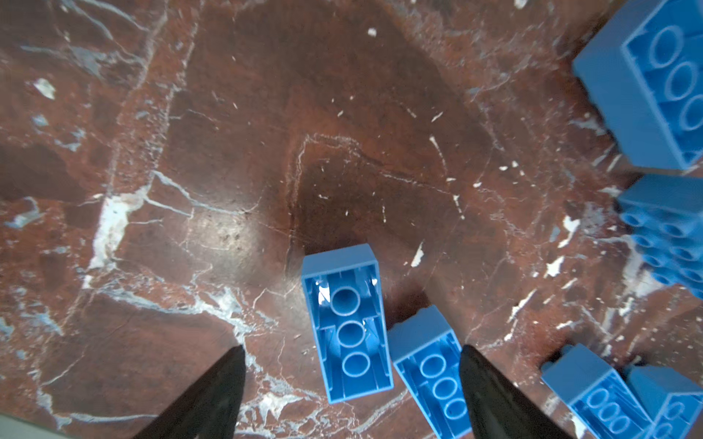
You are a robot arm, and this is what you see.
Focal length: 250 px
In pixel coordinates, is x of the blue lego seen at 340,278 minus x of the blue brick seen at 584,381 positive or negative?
Negative.
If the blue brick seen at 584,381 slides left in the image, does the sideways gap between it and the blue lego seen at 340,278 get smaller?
Yes.
